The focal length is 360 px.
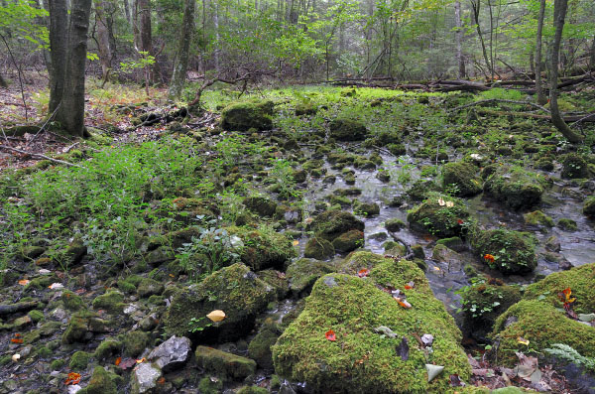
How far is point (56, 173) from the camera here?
6043mm

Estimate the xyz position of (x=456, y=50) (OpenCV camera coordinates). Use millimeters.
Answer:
(8696, -8018, 19516)

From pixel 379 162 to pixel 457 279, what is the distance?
4.41 m

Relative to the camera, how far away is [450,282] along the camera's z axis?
12.7 feet

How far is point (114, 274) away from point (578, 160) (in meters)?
7.83

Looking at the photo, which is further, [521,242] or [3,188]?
[3,188]

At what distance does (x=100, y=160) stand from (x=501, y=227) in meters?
6.51

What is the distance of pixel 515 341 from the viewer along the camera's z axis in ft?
7.79

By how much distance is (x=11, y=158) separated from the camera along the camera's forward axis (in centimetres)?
734

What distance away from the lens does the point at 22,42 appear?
19.8 m

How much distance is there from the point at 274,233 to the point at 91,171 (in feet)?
10.6

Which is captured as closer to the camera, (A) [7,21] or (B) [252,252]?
(B) [252,252]

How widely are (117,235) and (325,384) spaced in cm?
322

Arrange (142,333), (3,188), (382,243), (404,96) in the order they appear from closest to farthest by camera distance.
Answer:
(142,333) → (382,243) → (3,188) → (404,96)

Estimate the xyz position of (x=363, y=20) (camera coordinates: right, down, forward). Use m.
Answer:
(4.75, -12.72, 25.73)

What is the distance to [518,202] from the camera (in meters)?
5.61

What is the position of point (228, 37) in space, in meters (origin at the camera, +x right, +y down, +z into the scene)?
(-2.97, -6.89, 15.41)

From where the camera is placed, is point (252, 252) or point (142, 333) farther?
point (252, 252)

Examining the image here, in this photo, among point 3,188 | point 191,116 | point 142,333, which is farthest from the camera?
point 191,116

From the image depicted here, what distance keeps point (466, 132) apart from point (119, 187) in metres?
8.63

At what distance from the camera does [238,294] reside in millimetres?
3121

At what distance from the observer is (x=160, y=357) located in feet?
8.83

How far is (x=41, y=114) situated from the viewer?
934cm
